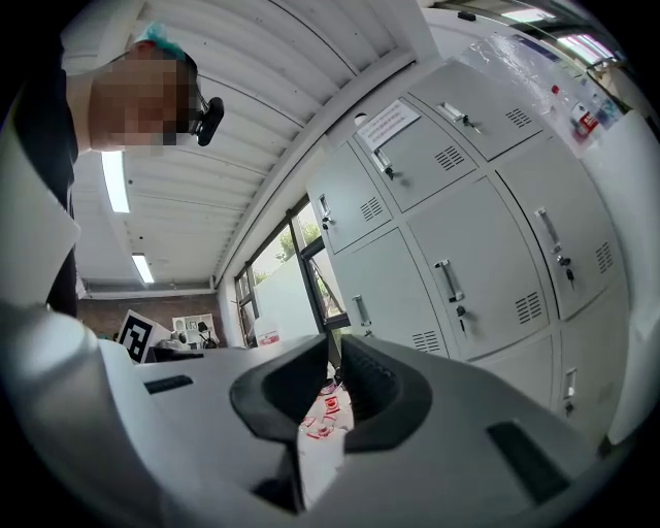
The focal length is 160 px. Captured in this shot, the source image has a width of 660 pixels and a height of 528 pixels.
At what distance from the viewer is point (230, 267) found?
2.927 metres

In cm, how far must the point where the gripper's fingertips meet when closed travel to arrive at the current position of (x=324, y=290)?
168.9

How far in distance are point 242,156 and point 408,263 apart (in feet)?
6.124

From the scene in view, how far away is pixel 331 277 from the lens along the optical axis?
170.7 cm

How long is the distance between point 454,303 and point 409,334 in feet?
0.508

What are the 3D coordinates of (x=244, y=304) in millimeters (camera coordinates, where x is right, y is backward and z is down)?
(-1933, -3076, 972)

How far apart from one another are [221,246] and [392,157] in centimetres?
324.5

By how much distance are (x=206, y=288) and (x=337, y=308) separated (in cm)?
378.0

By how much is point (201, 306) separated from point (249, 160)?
383.5 centimetres

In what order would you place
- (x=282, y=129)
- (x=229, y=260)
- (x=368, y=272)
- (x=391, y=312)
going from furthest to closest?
(x=229, y=260) > (x=282, y=129) > (x=368, y=272) > (x=391, y=312)

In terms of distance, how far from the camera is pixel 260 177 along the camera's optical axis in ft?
5.585

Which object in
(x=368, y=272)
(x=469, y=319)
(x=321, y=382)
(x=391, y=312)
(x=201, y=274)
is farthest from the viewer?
(x=201, y=274)

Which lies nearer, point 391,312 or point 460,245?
point 460,245

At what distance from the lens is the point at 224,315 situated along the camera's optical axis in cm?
325.4

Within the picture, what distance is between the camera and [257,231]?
2183 mm

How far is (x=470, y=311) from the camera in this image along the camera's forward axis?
306 mm

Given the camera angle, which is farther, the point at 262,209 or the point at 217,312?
the point at 217,312

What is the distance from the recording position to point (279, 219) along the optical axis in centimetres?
212.8

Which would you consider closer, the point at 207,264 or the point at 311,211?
the point at 311,211

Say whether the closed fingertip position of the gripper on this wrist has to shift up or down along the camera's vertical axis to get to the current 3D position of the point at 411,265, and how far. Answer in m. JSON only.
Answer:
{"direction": "up", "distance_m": 0.038}

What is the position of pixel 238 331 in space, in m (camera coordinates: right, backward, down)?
(-2.102, -2.979, 1.582)

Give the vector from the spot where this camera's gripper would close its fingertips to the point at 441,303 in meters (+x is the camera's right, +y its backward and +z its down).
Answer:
(0.292, -0.251, 0.062)

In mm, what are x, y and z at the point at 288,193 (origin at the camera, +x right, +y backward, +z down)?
(-536, -1726, -789)

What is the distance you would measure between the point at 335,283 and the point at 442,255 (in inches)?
53.90

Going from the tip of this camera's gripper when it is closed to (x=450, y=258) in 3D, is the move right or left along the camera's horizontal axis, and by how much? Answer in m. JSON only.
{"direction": "right", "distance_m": 0.305}

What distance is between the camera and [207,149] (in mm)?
1082

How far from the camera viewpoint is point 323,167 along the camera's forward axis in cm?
65.0
